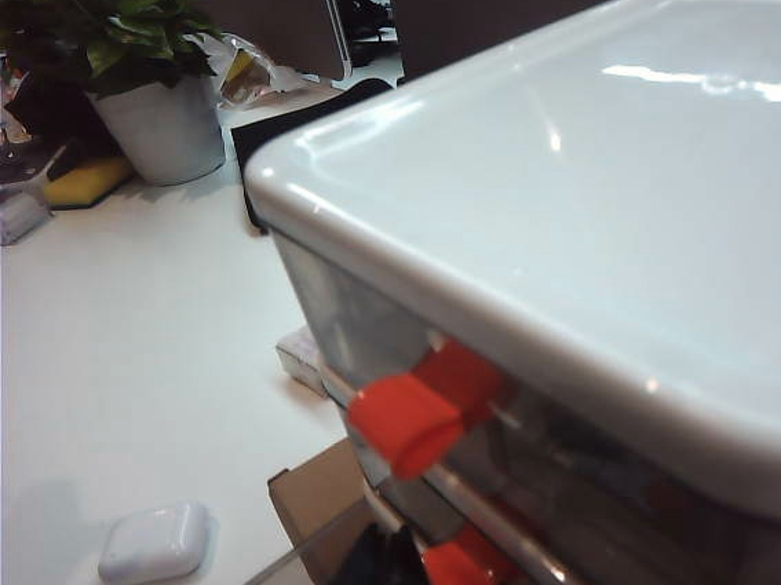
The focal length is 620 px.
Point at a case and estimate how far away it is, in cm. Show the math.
Position in the image: (156, 544)
Edge pixels: (147, 509), (164, 582)
Size in pixels = √((164 − 147)² + (582 − 509)²) = 75 px
Physical size ≈ 4.2 cm
Distance from the camera = focal length × physical size ÷ size in pixels = 620 × 4.2 ÷ 75 = 34.7 cm
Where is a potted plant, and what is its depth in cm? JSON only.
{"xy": [139, 62], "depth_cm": 74.3}
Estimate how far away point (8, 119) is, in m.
1.065
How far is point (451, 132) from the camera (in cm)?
13.0
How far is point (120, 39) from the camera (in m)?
0.704
